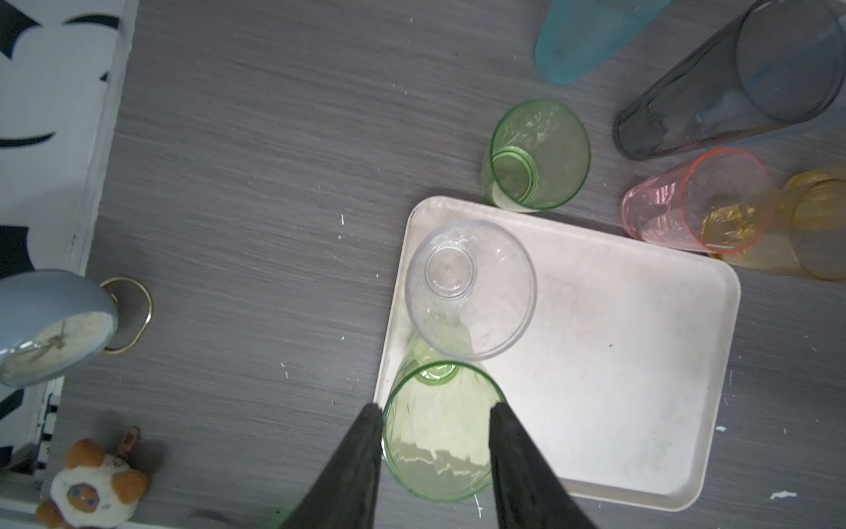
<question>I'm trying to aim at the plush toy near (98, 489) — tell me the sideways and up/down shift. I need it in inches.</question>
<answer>left 12.1, then down 8.6</answer>
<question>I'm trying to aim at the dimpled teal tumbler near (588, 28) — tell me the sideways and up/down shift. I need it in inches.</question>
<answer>right 5.0, then up 5.2</answer>
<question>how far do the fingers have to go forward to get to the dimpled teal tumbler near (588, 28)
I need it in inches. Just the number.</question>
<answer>8.9</answer>
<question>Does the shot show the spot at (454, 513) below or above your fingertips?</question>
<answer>below</answer>
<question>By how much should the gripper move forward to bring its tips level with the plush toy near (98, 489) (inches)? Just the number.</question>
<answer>3.6</answer>
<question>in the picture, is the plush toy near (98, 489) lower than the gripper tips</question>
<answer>yes</answer>
